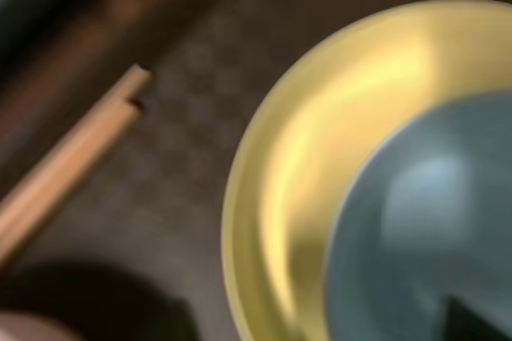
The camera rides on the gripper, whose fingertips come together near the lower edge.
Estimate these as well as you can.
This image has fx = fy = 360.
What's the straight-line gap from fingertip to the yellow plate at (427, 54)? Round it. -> 13 cm
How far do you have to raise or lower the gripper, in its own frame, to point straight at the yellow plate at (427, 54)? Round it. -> 6 cm up
